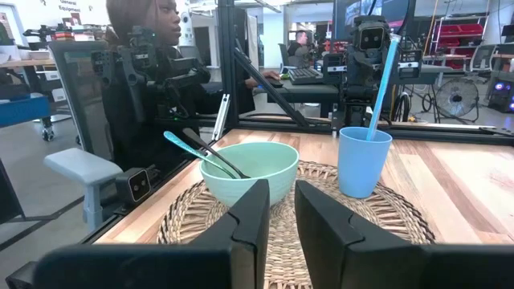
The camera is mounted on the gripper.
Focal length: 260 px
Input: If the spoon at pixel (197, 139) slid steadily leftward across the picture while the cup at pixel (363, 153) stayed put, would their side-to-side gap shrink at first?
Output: no
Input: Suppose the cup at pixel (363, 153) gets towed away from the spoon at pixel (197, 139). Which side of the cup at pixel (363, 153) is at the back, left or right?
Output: left
